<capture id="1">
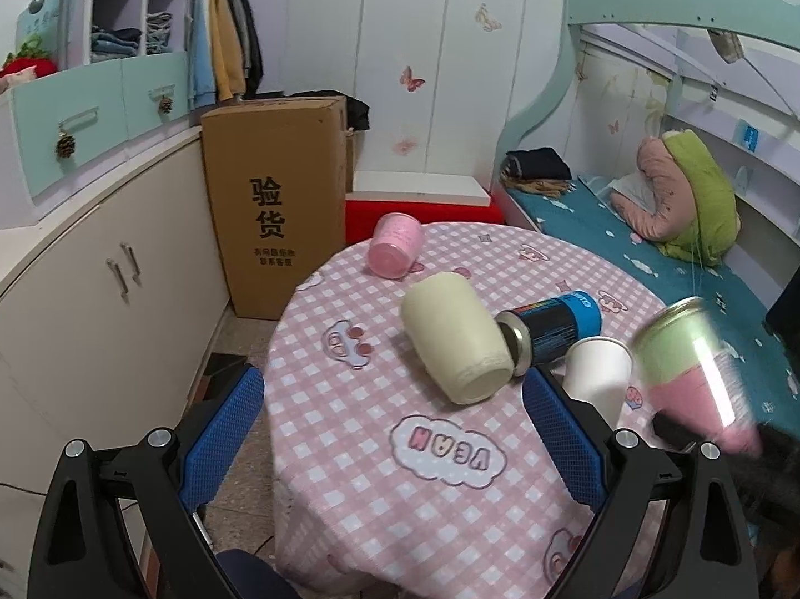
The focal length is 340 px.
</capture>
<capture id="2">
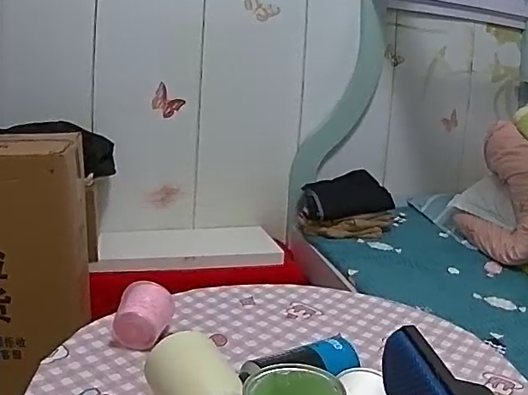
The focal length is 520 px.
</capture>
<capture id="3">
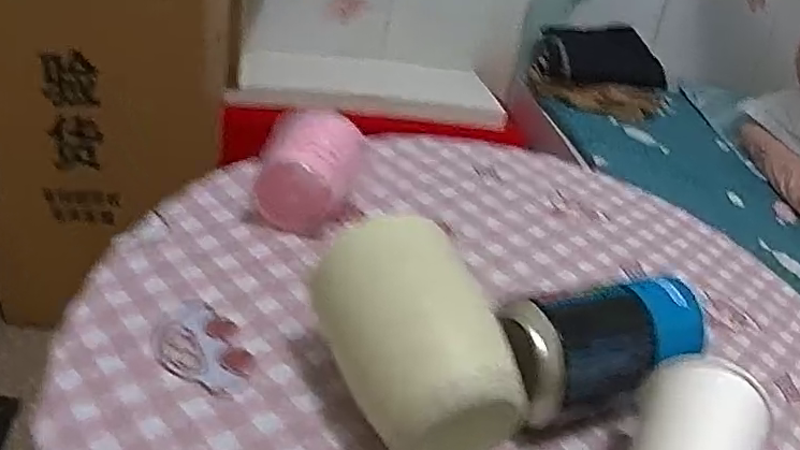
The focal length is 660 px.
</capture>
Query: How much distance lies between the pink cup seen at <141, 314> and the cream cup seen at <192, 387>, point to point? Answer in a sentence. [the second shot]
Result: The 3D distance between the pink cup seen at <141, 314> and the cream cup seen at <192, 387> comes to 17.1 cm.
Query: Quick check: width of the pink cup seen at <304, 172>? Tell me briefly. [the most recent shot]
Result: The pink cup seen at <304, 172> is roughly 6.3 cm across.
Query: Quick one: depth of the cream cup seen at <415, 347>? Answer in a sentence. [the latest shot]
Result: Measured from the camera, the cream cup seen at <415, 347> is 25.7 cm away.
